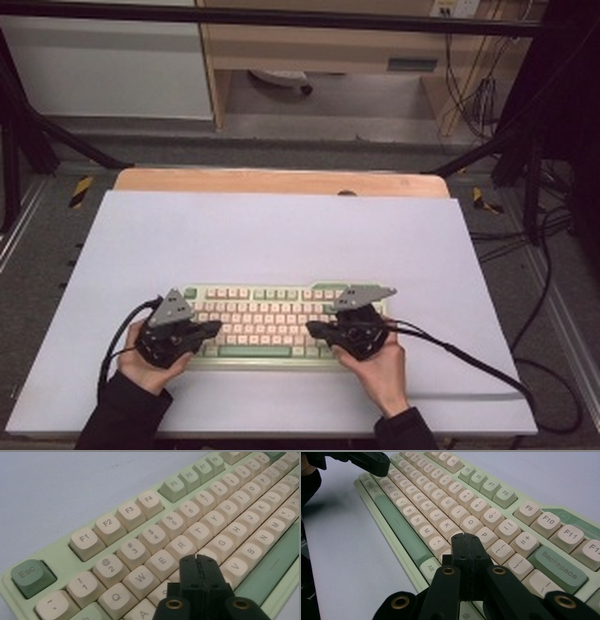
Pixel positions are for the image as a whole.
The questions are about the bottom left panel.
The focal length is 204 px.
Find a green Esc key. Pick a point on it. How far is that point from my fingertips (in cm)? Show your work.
Where the fingertips would meet: pixel (192, 574), depth ≈ 11.4 cm
Green Esc key: pixel (31, 576), depth ≈ 11.8 cm
Forward = object depth - fingertip depth = 11.8 - 11.4 = 0.4 cm
Right of the fingertips ≈ -9.4 cm
Down from the fingertips ≈ 0.2 cm
Distance = √(forward² + right² + down²) = √(0.4² + (-9.4)² + 0.2²) = 9.4 cm
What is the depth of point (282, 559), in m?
0.15
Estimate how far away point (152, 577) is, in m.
0.13
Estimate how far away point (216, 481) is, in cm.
18.1
